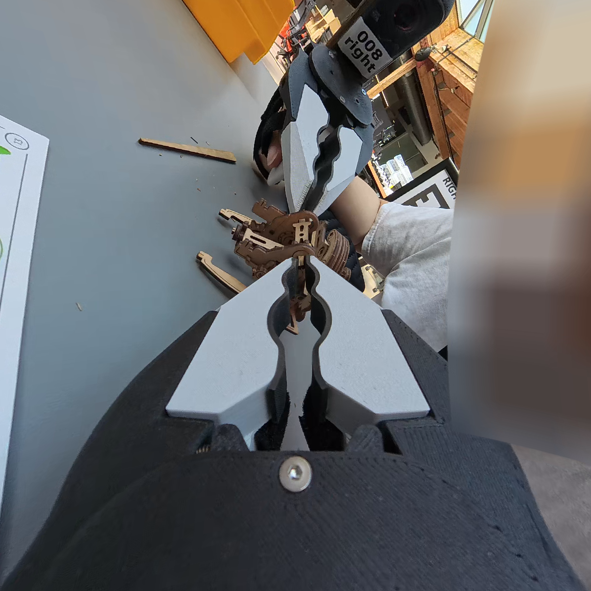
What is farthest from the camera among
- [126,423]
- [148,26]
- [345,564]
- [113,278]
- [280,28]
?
[280,28]

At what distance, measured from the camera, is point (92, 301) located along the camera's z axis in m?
0.106

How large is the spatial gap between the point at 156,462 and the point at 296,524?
3.1 cm

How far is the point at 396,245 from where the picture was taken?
438 mm

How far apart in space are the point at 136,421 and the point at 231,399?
21 millimetres

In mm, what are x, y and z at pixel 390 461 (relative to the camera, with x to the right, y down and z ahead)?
(18, 31, 53)

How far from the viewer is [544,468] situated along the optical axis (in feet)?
0.770

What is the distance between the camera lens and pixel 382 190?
8.799 ft

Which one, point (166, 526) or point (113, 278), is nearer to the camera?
point (166, 526)

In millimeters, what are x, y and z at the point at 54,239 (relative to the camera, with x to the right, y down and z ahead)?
(-88, -21, 103)

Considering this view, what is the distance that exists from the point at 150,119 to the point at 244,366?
181 mm

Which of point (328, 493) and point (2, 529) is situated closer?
point (328, 493)

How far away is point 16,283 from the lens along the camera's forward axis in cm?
8.9

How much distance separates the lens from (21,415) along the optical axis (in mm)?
80

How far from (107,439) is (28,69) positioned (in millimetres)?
160

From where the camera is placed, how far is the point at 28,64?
0.119 metres

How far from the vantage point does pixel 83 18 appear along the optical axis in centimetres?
15.7

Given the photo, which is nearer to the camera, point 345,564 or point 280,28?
point 345,564

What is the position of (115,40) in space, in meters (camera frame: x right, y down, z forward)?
(-0.116, -0.165, 0.173)

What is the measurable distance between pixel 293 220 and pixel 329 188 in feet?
0.133

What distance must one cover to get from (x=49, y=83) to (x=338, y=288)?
0.160 meters

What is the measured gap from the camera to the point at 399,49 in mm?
200

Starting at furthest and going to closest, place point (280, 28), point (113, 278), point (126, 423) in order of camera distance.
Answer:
1. point (280, 28)
2. point (113, 278)
3. point (126, 423)
